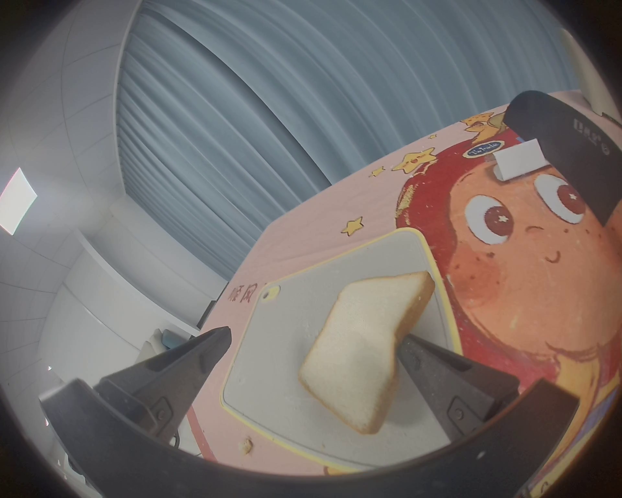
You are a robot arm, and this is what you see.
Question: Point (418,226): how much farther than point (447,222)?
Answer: 2.3 centimeters

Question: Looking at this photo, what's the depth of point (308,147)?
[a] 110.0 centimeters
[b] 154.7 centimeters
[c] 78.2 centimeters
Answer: c

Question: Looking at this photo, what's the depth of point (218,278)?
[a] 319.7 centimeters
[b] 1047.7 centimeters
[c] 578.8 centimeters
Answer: a

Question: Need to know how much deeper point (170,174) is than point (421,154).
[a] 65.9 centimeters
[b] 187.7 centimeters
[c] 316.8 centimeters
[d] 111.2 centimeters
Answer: d

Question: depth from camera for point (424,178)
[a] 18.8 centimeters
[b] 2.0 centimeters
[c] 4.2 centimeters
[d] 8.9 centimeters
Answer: a

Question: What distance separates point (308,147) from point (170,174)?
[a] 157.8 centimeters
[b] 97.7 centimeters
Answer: a

